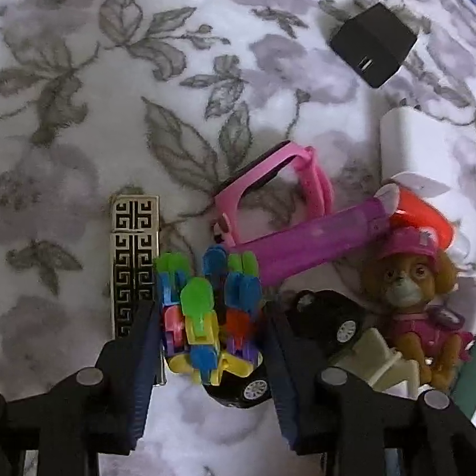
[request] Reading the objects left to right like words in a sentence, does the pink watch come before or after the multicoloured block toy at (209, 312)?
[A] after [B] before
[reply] [A] after
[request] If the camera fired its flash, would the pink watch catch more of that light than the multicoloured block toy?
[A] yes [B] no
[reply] [B] no
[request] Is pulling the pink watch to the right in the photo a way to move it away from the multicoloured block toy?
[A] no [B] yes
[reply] [B] yes
